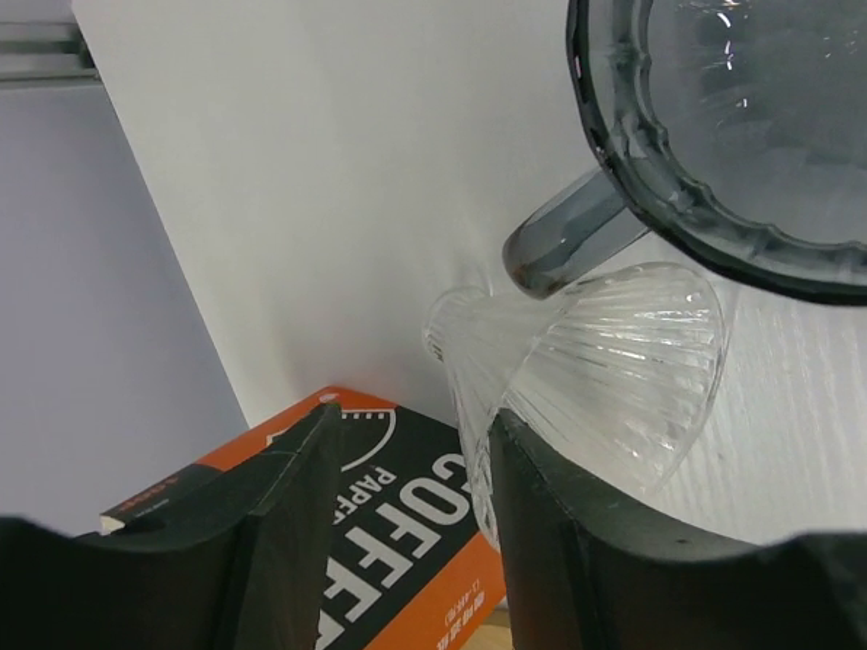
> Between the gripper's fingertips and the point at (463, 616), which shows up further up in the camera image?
The gripper's fingertips.
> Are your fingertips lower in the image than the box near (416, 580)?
No.
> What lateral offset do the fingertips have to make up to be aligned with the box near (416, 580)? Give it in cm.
Right: 0.2 cm.
